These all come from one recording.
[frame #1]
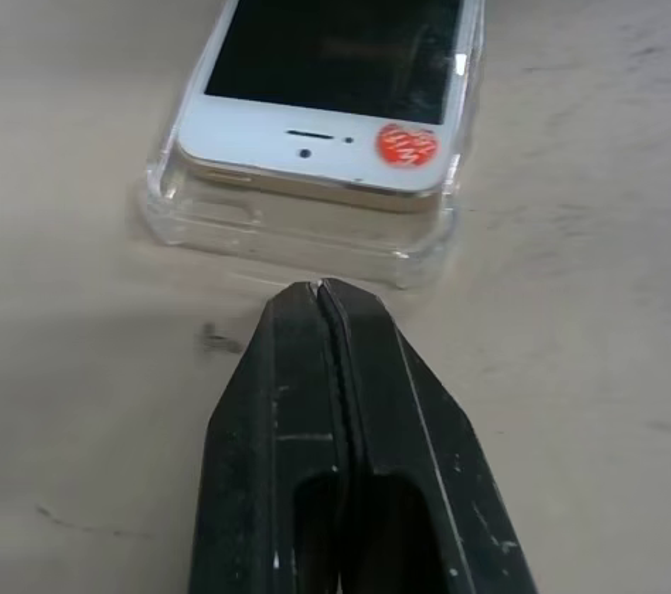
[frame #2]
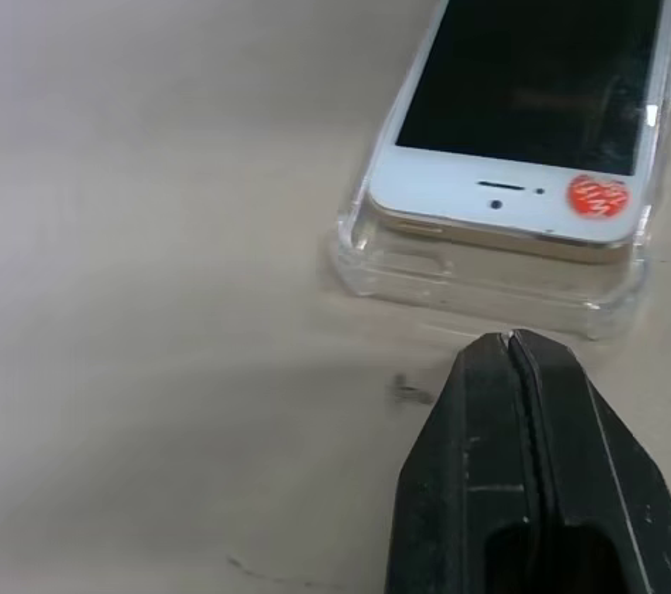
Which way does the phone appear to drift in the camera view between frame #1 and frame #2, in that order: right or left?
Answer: right
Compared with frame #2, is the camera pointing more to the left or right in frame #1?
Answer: right
